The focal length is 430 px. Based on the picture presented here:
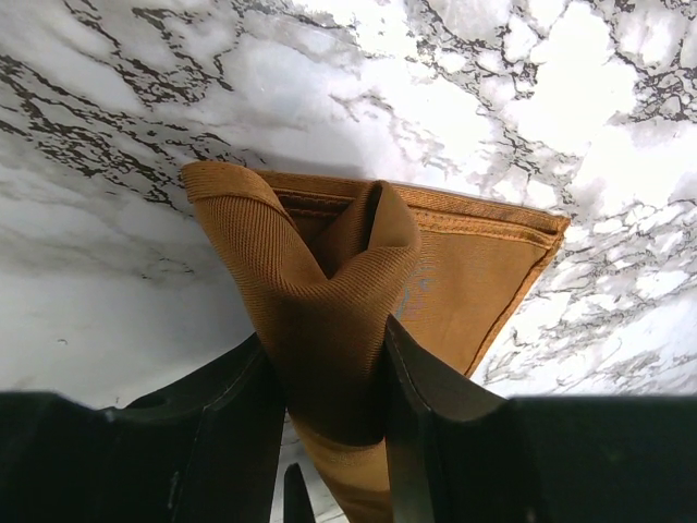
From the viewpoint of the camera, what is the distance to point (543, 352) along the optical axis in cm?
27.6

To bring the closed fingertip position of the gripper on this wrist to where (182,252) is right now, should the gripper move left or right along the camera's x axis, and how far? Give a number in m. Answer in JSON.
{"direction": "left", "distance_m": 0.040}

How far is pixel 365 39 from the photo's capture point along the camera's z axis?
0.106 meters

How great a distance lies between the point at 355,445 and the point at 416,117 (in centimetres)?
10.1

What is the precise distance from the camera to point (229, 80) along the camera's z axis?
97 mm

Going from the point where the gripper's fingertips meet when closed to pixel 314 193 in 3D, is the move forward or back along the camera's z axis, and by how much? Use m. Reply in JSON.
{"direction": "back", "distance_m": 0.025}

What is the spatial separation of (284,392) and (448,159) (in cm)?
9.0

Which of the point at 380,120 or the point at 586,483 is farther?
the point at 380,120

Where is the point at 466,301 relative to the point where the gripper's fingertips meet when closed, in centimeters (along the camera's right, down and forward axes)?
(5.8, -0.3, 4.3)

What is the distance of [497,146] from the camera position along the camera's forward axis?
0.147m

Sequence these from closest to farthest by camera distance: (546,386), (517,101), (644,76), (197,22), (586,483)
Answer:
(586,483)
(197,22)
(517,101)
(644,76)
(546,386)

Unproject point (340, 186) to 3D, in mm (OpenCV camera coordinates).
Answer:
(-3, -24, 127)

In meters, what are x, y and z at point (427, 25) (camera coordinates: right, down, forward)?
(0.020, -0.063, 0.111)

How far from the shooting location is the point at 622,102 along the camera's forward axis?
16.4cm

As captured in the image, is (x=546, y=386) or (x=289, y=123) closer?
(x=289, y=123)

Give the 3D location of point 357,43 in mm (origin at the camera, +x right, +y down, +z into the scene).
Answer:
(2, -56, 105)

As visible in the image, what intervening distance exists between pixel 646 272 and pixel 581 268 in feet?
0.266

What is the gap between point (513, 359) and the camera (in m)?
0.261

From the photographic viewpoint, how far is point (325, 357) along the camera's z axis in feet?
0.359

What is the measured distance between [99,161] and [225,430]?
67mm

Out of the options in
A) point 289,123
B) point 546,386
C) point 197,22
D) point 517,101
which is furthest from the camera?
point 546,386

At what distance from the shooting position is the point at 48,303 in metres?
0.109

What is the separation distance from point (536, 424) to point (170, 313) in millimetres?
118

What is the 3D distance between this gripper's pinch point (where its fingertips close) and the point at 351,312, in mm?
45

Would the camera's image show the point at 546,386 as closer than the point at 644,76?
No

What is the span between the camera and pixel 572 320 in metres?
0.266

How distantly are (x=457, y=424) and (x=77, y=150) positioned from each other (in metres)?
0.095
